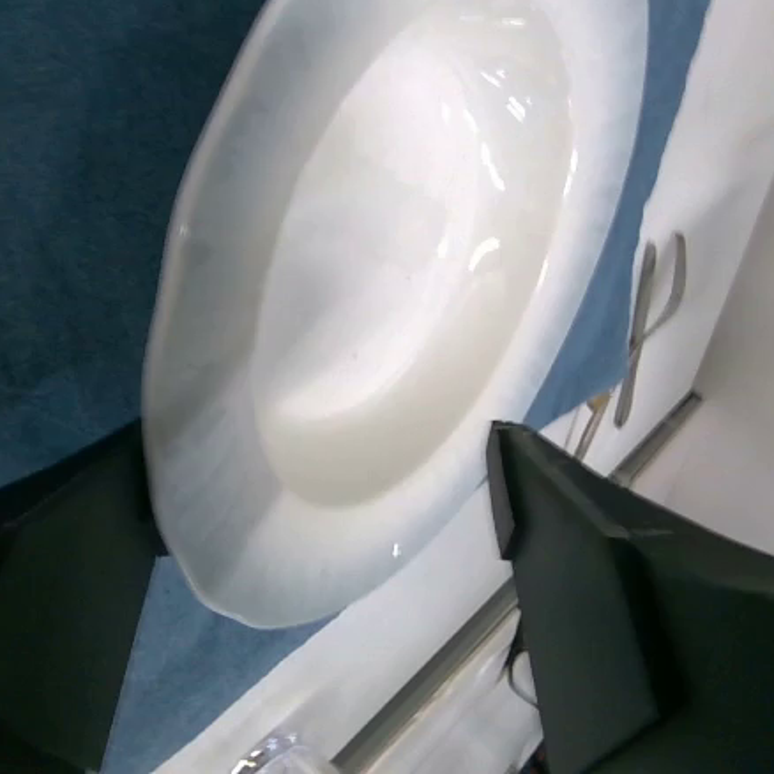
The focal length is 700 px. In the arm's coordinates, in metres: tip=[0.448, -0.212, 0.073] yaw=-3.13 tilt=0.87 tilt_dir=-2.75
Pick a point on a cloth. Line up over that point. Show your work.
Cloth: at (9, 85)
Spot straight below the gripper: (194, 348)
Error right in the picture ~ -0.030 m
Error up in the picture ~ 0.070 m
Picture right, in the arm's axes = (cos(yaw), sin(yaw)) = (cos(-3.13), sin(-3.13)) = (-1.000, -0.012)
Picture up, in the arm's axes = (-sin(yaw), cos(yaw)) = (0.012, -1.000)
Move = error right * picture right + error up * picture up = -0.030 * (-1.000, -0.012) + 0.070 * (0.012, -1.000) = (0.031, -0.070) m
Goal = tip + move = (0.448, -0.212) + (0.031, -0.070) = (0.479, -0.282) m
Distance to move = sqrt(0.031**2 + (-0.070)**2) = 0.077 m
Lined up already (within 0.02 m)? 0.077 >= 0.02, so no
